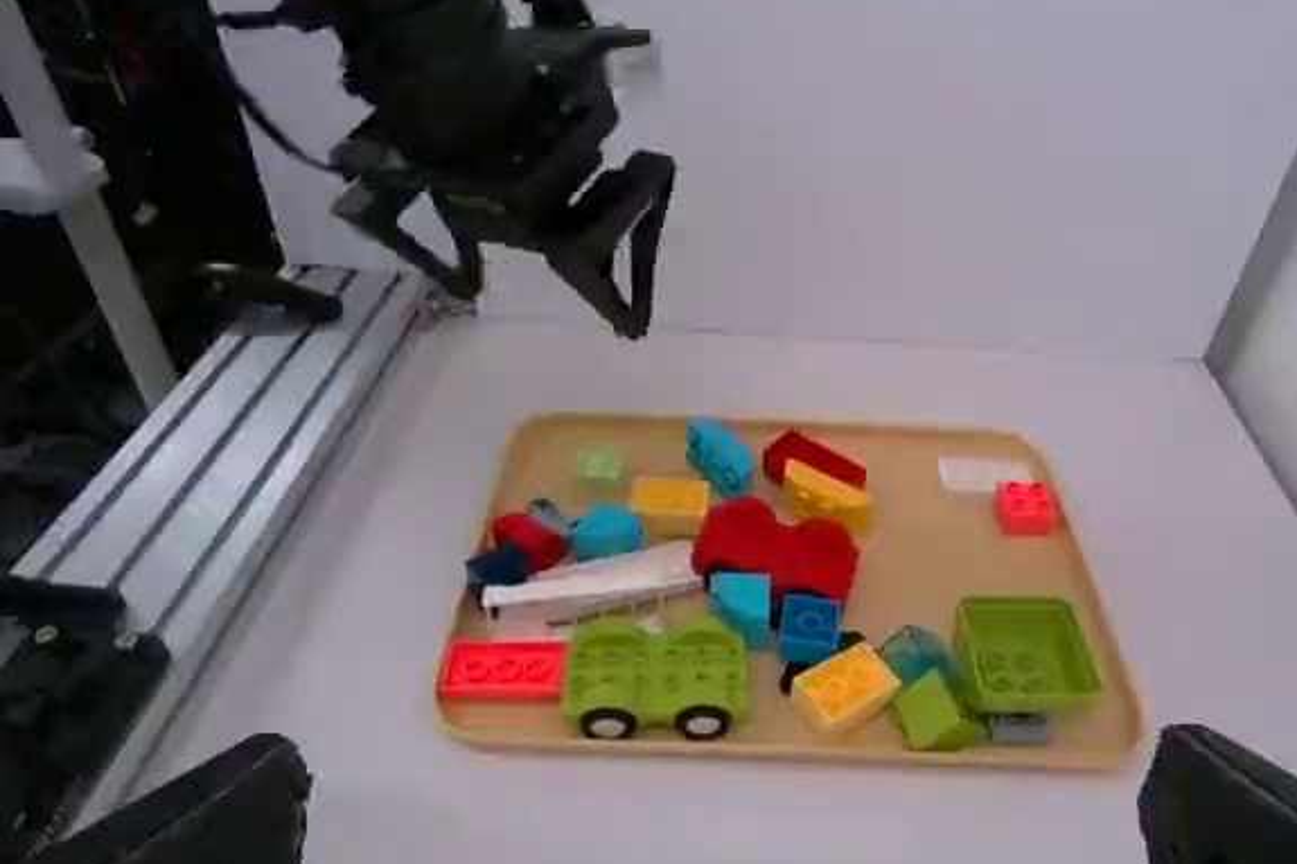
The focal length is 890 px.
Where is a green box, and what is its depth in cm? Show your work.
Position in the image: (1020, 648)
Endpoints: (957, 656), (1090, 656)
Size in pixels = 1090 − 957 = 133 px
True size ≈ 7.0 cm
Distance from the camera = focal length × true size ÷ size in pixels = 890 × 7.0 ÷ 133 = 46.8 cm
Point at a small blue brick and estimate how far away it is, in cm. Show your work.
Position in the image: (808, 635)
Endpoints: (809, 596), (809, 662)
Size in pixels = 662 − 596 = 66 px
True size ≈ 3.6 cm
Distance from the camera = focal length × true size ÷ size in pixels = 890 × 3.6 ÷ 66 = 48.5 cm
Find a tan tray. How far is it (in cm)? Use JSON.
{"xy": [934, 547], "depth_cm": 57.1}
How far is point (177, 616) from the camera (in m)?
0.468
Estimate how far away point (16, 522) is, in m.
1.342
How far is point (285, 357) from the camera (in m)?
0.651
